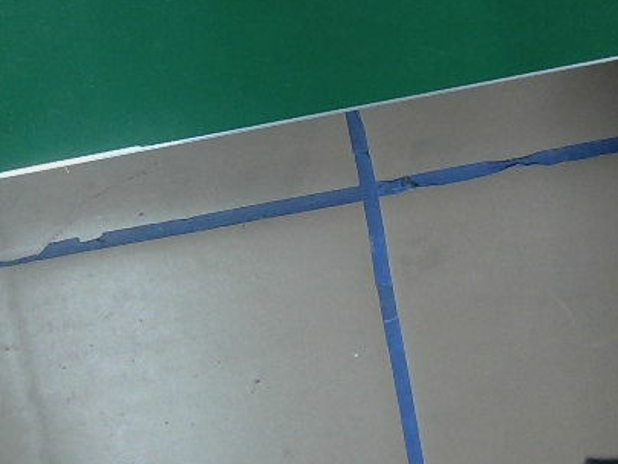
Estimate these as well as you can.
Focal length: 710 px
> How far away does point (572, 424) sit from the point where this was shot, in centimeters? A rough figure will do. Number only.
46
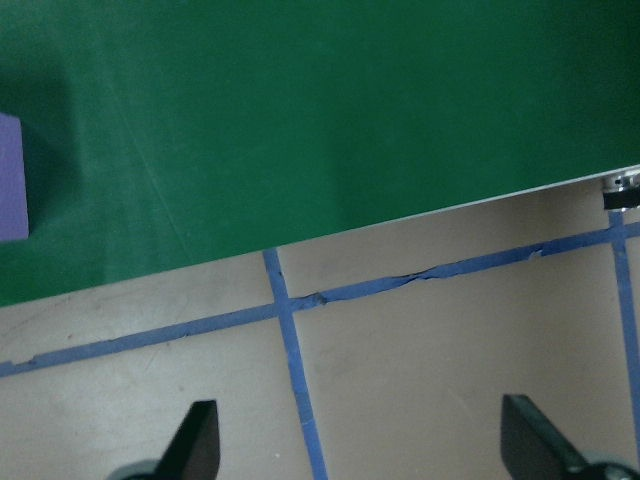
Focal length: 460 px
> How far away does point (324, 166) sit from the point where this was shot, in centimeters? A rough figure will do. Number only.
24
